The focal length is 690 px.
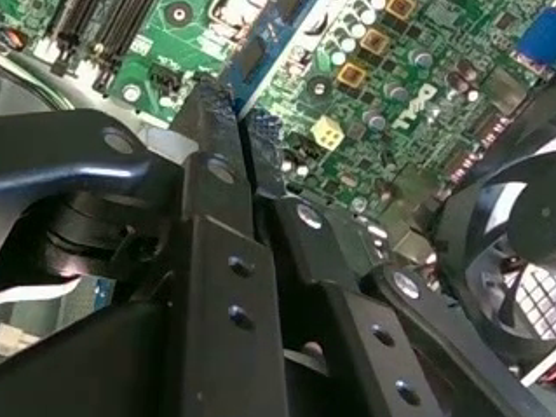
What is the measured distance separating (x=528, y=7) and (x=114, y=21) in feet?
0.601

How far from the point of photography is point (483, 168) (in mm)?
303

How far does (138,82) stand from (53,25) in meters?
0.048

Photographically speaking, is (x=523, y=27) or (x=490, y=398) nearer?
(x=490, y=398)

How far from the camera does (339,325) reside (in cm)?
9.5

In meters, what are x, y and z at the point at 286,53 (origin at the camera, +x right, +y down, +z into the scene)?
(0.002, -0.036, 0.161)

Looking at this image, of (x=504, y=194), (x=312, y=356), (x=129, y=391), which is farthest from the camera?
(x=504, y=194)

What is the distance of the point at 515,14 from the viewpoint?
0.322 m

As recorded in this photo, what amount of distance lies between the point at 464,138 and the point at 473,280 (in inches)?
3.69

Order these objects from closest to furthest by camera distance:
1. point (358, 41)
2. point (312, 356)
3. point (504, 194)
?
point (312, 356), point (504, 194), point (358, 41)

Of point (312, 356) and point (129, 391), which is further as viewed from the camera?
point (312, 356)

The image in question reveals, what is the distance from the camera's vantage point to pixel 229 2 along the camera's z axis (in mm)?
295

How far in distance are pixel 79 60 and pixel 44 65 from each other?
22 millimetres

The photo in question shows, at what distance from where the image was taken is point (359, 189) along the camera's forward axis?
1.192ft

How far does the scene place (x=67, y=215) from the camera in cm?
10.5

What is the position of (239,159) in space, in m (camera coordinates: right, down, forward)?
(-0.008, -0.009, 0.134)

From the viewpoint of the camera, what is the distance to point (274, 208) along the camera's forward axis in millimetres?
124

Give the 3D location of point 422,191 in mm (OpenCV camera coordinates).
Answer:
(72, -9, 369)

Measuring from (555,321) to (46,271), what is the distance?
0.638 ft

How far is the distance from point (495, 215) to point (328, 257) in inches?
7.64

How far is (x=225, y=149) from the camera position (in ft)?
0.446

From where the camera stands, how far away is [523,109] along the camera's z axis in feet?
0.968
